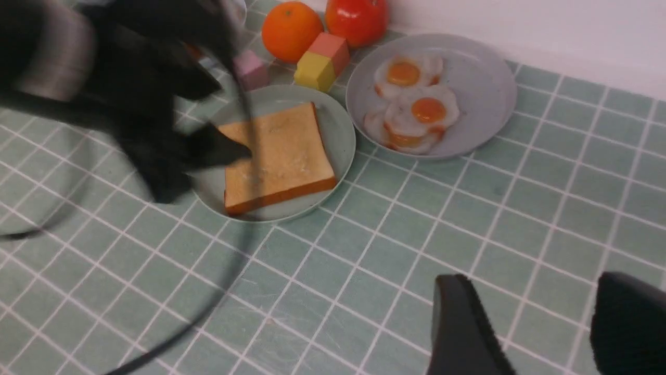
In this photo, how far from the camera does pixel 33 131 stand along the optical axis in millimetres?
620

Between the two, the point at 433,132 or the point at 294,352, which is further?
the point at 433,132

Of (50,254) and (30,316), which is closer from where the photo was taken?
(30,316)

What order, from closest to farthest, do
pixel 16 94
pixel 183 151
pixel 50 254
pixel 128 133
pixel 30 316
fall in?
pixel 16 94 → pixel 128 133 → pixel 183 151 → pixel 30 316 → pixel 50 254

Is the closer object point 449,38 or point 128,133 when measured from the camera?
point 128,133

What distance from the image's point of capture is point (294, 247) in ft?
1.545

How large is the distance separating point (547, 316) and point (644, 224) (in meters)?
0.132

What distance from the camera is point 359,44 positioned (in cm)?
58.8

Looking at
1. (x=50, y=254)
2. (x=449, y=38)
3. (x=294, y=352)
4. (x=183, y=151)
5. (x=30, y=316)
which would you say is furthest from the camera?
(x=449, y=38)

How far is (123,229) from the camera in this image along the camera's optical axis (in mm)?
513

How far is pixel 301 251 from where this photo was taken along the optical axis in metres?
0.467

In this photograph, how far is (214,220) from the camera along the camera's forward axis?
0.503 m

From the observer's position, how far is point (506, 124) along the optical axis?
51.8 centimetres

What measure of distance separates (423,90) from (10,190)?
50.7 cm

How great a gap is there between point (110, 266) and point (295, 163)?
0.717 feet

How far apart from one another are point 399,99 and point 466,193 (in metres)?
0.138

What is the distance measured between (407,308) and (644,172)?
26.9cm

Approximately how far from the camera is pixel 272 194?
1.586ft

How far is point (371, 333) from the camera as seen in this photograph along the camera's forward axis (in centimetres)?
41.3

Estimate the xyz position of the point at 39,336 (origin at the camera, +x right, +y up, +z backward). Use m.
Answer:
(-0.293, -0.136, -0.458)

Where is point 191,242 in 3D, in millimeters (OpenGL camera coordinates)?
(-157, -49, -491)

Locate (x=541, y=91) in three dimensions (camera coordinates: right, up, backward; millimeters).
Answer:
(225, 118, -536)

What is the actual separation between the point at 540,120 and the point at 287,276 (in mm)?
318
